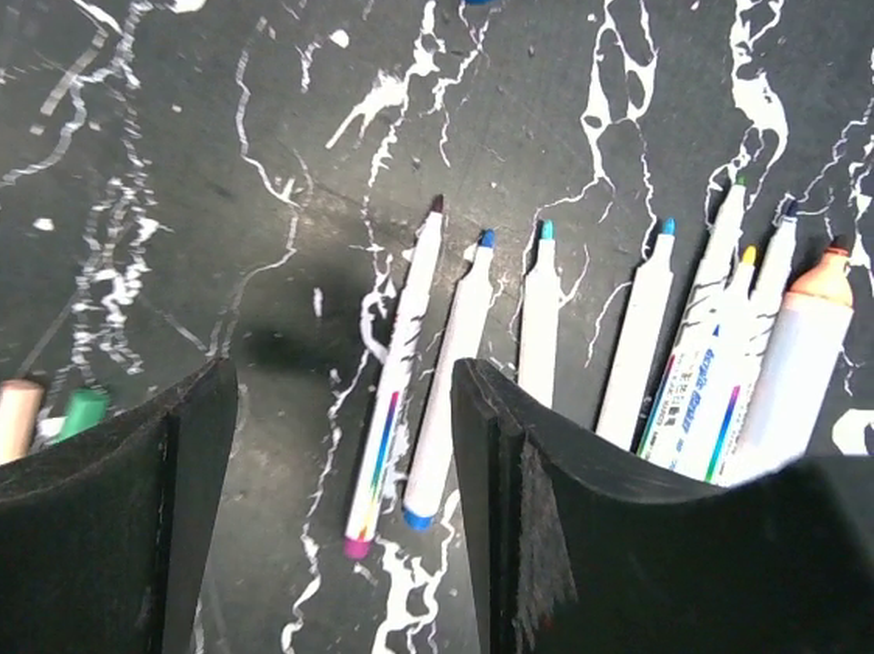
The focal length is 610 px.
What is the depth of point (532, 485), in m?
0.081
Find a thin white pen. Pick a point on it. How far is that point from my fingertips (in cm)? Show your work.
Where the fingertips would meet: at (344, 368), depth: about 14.9 cm
Thin white pen: at (395, 378), depth: about 22.2 cm
Ahead = object depth - fingertip depth = 22.2 - 14.9 = 7.3 cm
Right of the fingertips: about 1.5 cm
Down from the fingertips: about 1.2 cm
Total distance = sqrt(ahead^2 + right^2 + down^2) = sqrt(7.3^2 + 1.5^2 + 1.2^2) = 7.5 cm
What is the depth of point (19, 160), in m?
0.217
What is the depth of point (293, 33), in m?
0.218
